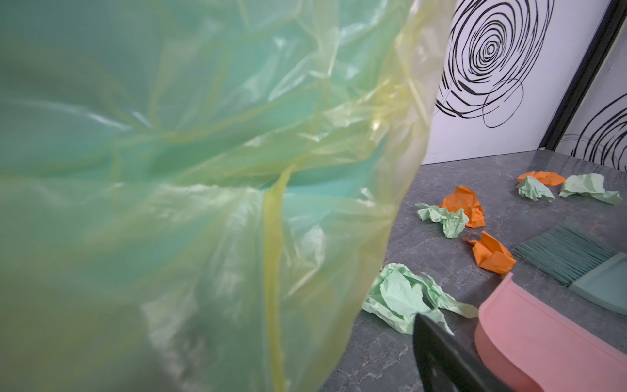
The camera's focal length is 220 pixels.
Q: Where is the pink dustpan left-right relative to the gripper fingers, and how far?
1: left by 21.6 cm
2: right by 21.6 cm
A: 2
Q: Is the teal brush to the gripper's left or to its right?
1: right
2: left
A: 1
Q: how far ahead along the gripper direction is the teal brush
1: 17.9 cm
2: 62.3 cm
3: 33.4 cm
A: 1
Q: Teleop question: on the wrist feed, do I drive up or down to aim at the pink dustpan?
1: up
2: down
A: 2
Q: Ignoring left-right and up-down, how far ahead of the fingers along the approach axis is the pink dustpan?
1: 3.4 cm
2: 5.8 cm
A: 2
